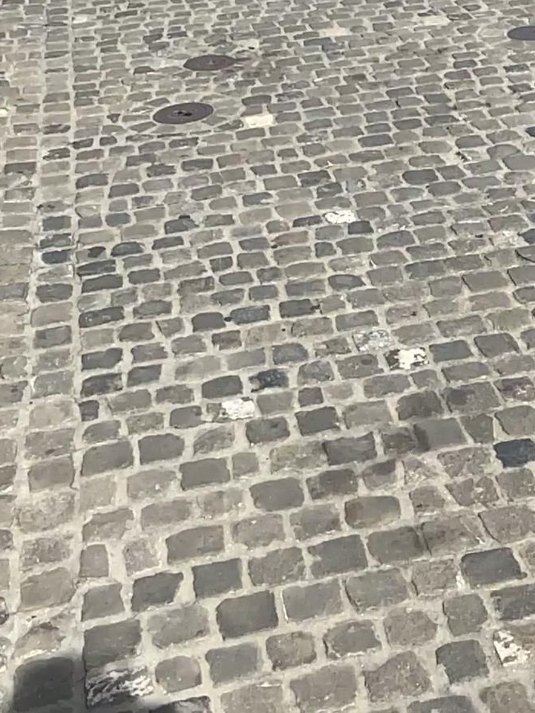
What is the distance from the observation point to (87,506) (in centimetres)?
250

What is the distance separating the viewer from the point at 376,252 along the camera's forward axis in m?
3.29

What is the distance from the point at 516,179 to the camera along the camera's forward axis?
3.58 meters

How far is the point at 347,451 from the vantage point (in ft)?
8.39

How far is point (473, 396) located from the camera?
2.67 meters

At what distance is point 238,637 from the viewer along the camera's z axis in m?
2.15

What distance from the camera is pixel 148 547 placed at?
93.6 inches

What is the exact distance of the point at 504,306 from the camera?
298 cm
